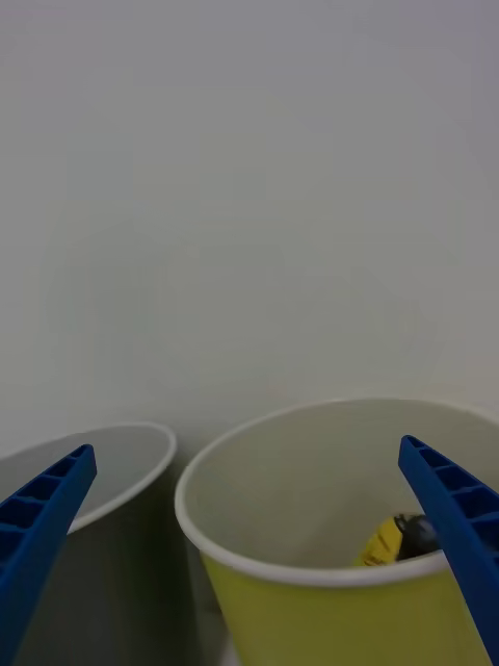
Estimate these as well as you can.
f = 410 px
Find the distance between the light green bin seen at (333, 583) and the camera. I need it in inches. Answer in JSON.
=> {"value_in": 6.1}
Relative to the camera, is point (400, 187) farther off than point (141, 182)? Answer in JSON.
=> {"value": false}
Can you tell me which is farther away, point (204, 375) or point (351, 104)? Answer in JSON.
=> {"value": "point (204, 375)"}
